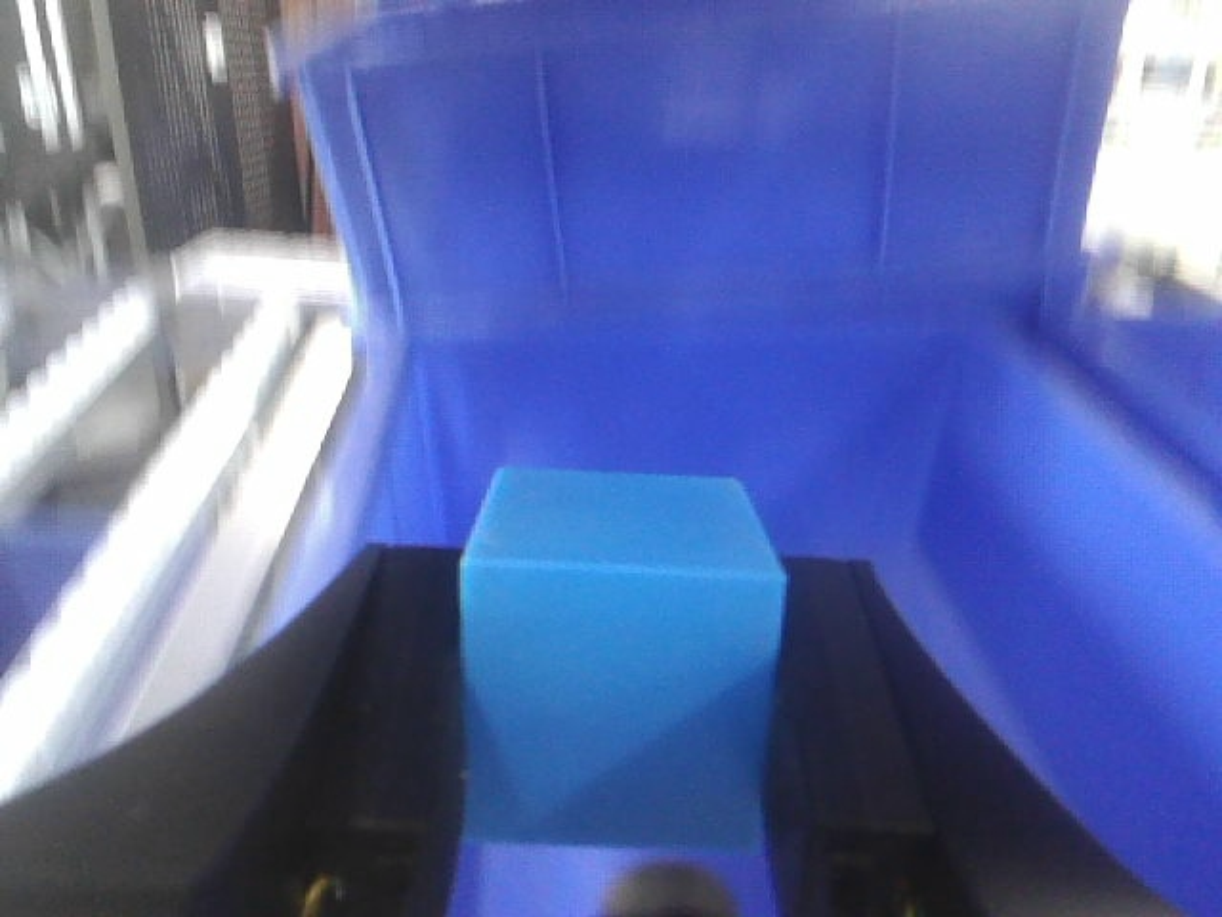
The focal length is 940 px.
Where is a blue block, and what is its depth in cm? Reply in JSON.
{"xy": [625, 593], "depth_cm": 10.0}
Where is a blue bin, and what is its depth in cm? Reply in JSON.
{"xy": [757, 243], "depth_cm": 55.1}
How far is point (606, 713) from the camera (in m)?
0.104
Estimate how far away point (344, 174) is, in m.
0.522
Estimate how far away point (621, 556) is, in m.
0.101
